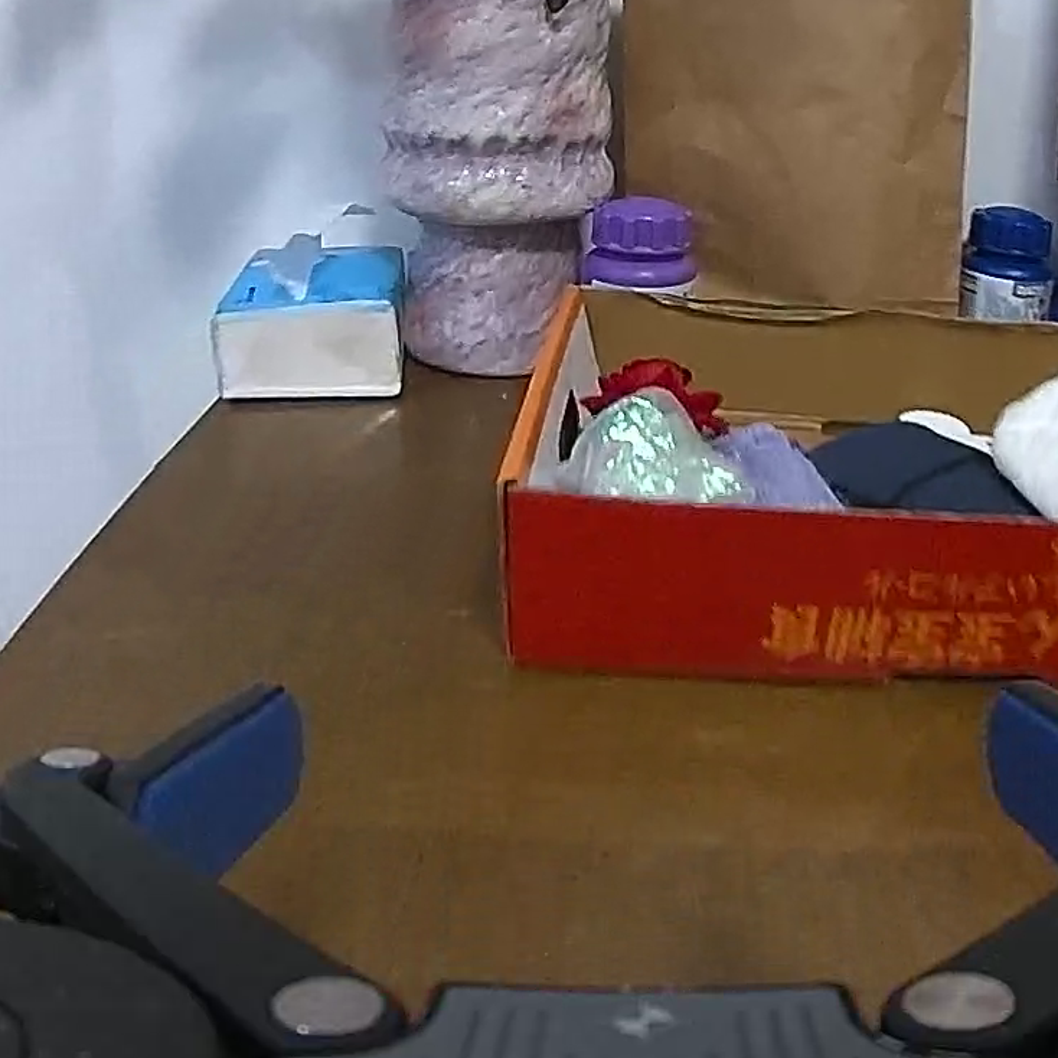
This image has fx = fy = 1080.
[request] Is the breadth of the tissue box at (322, 340) smaller than 3.1 cm?
Options: Yes | No
[reply] No
[request] Which is the more distant of the orange-edged cardboard box at (634, 587) and the tissue box at (322, 340)?
Options: the tissue box | the orange-edged cardboard box
[reply] the tissue box
